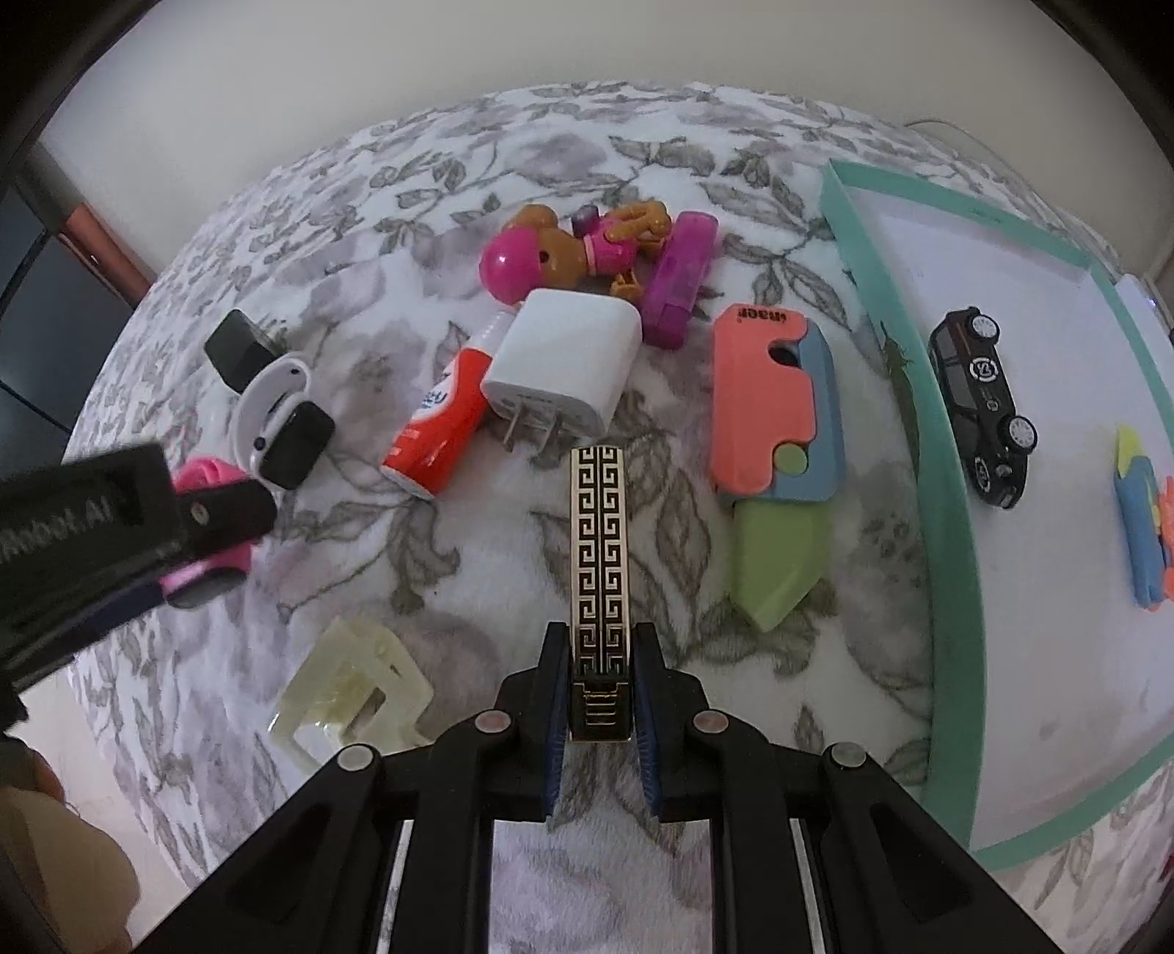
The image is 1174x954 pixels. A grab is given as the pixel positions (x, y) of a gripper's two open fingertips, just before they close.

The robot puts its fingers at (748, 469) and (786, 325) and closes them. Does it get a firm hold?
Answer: No

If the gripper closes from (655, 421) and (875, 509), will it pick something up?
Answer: Yes

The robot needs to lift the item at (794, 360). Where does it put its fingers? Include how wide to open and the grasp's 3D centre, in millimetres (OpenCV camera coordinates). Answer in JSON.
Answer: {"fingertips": [[672, 451], [867, 473]], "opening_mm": 64, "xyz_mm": [55, -17, 131]}

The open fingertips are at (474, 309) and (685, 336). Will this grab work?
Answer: No

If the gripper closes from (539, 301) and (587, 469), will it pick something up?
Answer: No

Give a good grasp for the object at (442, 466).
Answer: [[425, 389], [649, 440]]

